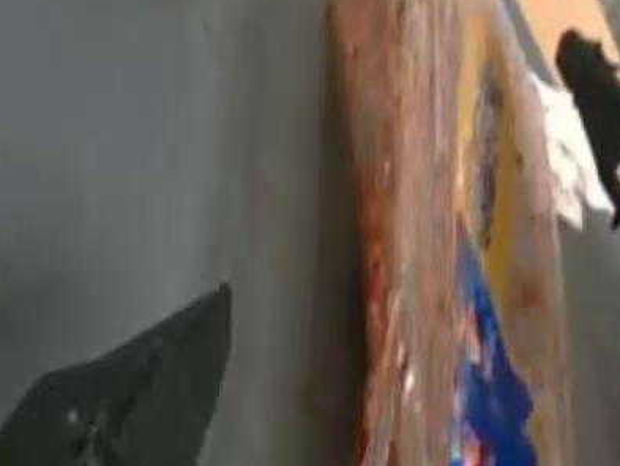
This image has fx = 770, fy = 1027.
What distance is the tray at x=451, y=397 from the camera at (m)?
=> 0.159 m
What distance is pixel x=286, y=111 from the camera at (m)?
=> 0.216 m
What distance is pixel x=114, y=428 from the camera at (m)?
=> 0.095 m
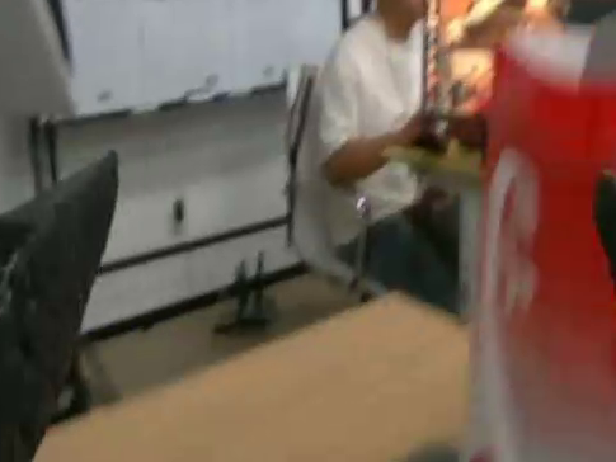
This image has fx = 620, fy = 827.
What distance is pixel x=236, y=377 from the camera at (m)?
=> 0.712 m
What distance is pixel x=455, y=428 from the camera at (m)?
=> 0.614 m
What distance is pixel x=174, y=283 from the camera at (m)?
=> 3.073 m
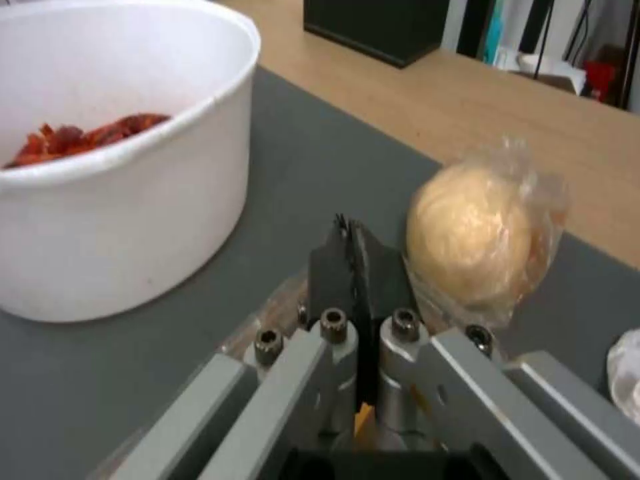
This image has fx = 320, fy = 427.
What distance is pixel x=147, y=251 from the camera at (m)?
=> 0.184 m
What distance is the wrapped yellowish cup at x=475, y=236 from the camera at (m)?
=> 0.188 m
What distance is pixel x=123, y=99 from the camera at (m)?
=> 0.298 m
